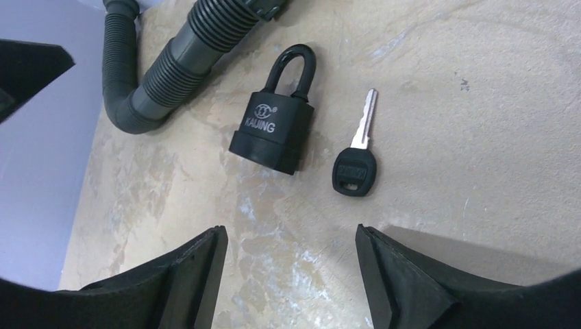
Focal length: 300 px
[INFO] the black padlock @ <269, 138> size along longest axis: 8.8 cm
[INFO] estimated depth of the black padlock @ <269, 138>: 19.2 cm
